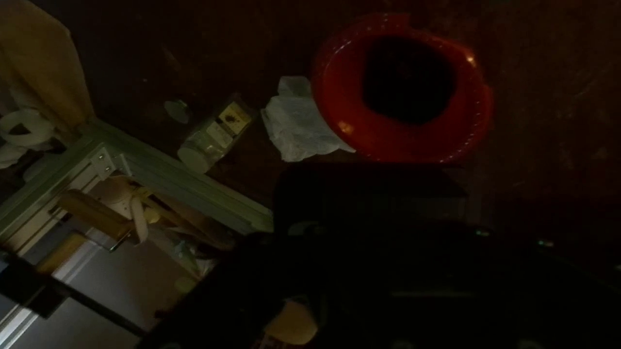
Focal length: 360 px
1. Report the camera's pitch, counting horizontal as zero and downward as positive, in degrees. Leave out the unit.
33
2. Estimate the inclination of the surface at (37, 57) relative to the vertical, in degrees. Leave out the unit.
82
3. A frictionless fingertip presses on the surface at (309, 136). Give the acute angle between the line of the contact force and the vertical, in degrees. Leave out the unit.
5
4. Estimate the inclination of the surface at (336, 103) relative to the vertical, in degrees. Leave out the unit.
28
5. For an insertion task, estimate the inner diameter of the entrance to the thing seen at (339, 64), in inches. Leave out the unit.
5
